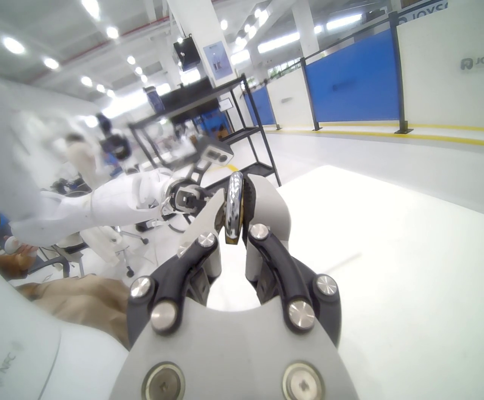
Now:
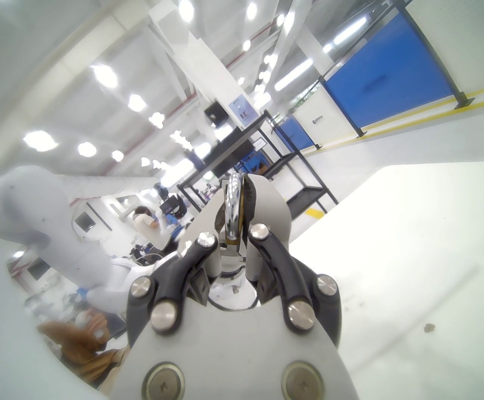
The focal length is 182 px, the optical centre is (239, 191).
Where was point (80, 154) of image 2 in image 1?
[6, 48]
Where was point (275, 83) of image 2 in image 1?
[259, 44]
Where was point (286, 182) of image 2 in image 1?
[241, 152]
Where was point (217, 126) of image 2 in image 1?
[184, 67]
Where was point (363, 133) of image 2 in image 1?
[319, 128]
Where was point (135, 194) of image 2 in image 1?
[66, 117]
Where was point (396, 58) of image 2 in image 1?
[370, 70]
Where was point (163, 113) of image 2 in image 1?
[122, 27]
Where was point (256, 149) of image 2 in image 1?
[221, 109]
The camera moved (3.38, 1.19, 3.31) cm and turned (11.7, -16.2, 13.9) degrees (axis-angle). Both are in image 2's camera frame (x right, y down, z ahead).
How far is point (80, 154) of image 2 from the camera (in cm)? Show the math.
In image 1: (6, 48)
Lens distortion: too large to triangulate
Depth ≈ 444.2 cm
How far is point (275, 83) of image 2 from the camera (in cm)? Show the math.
In image 1: (259, 44)
Lens distortion: too large to triangulate
Depth ≈ 505.8 cm
